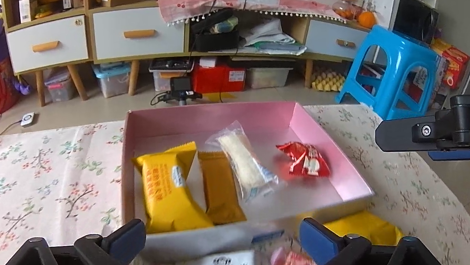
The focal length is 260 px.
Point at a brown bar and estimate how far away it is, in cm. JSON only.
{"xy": [221, 192], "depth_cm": 27.9}
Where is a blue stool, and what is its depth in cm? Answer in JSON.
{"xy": [394, 70], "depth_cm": 86.1}
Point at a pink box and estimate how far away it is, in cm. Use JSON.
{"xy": [334, 158], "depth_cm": 31.1}
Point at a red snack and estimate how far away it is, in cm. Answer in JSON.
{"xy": [305, 160], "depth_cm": 30.5}
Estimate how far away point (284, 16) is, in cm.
112.1
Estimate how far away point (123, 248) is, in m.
0.107
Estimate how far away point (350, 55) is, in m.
1.177
